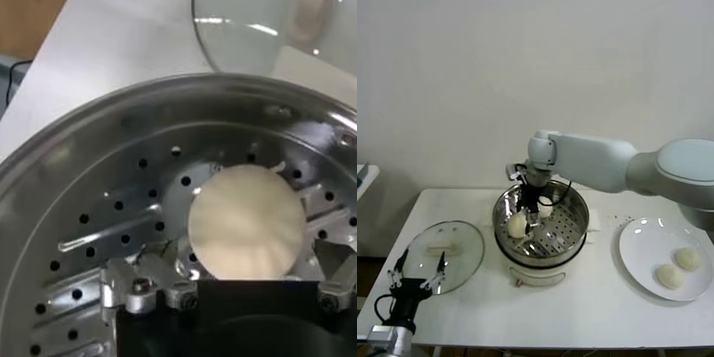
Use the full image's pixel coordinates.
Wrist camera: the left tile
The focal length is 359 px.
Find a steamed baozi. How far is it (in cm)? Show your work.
Location: (246, 224)
Edges: (188, 222), (306, 222)
Size in the image = 306 - 188 = 118 px
Physical size ≈ 7.2 cm
Distance from the camera = focal length · physical size / size in the image = 359 · 7.2 / 118 = 21.9 cm
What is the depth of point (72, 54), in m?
0.424
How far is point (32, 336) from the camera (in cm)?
23.2
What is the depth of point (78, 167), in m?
0.239
